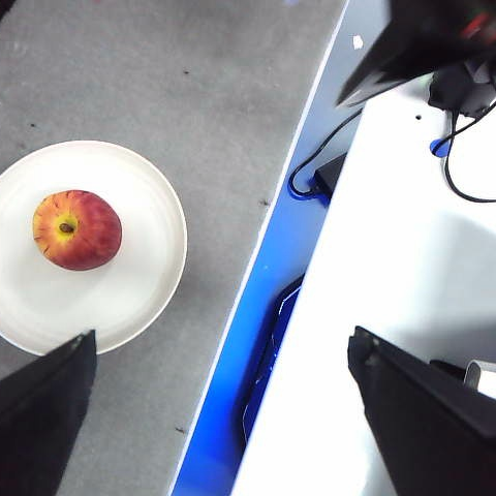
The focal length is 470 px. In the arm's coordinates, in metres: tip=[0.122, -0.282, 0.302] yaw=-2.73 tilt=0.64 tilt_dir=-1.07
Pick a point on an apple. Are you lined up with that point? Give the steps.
Apple: at (76, 227)
Spot straight below the gripper: (245, 371)
Offset right in the image ≈ -0.134 m
Offset up in the image ≈ 0.113 m
Image right, in the arm's axes = (cos(yaw), sin(yaw)) = (cos(-2.73), sin(-2.73)) = (-0.916, -0.400)
Image up, in the arm's axes = (-sin(yaw), cos(yaw)) = (0.400, -0.916)
Move = offset right × image right + offset up × image up = -0.134 × (-0.916, -0.400) + 0.113 × (0.400, -0.916) = (0.168, -0.050) m
Goal = tip + move = (0.122, -0.282) + (0.168, -0.050) = (0.290, -0.332) m
Distance to move = √(0.168² + (-0.050)²) = 0.175 m
Lined up (within 0.02 m)? 0.175 ≥ 0.02, so no
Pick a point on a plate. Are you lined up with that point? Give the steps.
Plate: at (37, 304)
Spot straight below the gripper: (245, 371)
Offset right in the image ≈ -0.187 m
Offset up in the image ≈ 0.061 m
Image right, in the arm's axes = (cos(yaw), sin(yaw)) = (cos(-2.73), sin(-2.73)) = (-0.916, -0.400)
Image up, in the arm's axes = (-sin(yaw), cos(yaw)) = (0.400, -0.916)
Move = offset right × image right + offset up × image up = -0.187 × (-0.916, -0.400) + 0.061 × (0.400, -0.916) = (0.196, 0.019) m
Goal = tip + move = (0.122, -0.282) + (0.196, 0.019) = (0.318, -0.263) m
Distance to move = √(0.196² + 0.019²) = 0.197 m
Lined up (within 0.02 m)? 0.197 ≥ 0.02, so no
